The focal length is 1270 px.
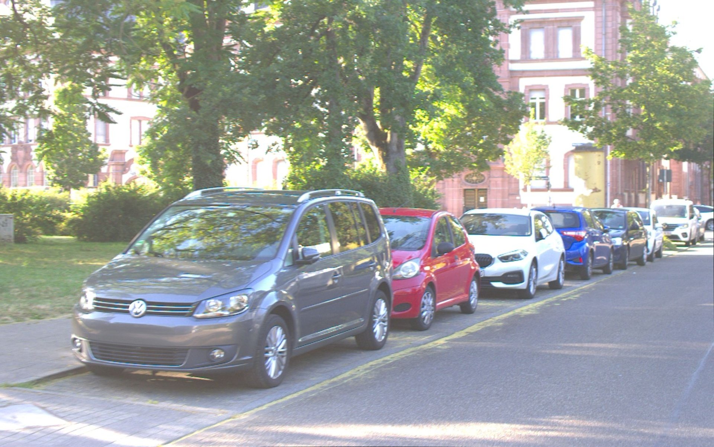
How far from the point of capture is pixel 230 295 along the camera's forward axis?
10387mm

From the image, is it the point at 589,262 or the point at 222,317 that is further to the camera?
the point at 589,262

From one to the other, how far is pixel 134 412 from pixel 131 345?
30.7 inches

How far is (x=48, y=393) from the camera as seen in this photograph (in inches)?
404

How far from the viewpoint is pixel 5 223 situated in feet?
136

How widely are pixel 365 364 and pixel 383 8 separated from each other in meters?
13.4

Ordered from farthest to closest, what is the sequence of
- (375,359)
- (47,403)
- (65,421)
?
1. (375,359)
2. (47,403)
3. (65,421)

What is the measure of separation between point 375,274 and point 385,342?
76 cm

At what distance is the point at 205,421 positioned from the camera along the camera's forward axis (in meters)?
9.41

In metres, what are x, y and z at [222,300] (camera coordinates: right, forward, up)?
(-1.06, 10.25, -0.65)

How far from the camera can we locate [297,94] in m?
28.3

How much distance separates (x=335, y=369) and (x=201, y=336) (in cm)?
215

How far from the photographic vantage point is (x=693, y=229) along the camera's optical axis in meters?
48.4

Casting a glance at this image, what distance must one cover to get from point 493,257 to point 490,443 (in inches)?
478

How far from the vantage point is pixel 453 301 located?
16279 mm

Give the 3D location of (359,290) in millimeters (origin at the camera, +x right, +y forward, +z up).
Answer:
(51, 12204, -682)

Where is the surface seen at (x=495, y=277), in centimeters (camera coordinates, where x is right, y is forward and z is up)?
(222, 2020, -93)

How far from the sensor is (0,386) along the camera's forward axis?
10.4 m

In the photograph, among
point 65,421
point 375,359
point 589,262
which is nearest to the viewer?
point 65,421

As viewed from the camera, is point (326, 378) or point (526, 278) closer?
point (326, 378)

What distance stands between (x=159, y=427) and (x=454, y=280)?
7.59 meters

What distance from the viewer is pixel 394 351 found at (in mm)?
13426

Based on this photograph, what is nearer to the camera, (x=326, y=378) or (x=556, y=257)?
(x=326, y=378)
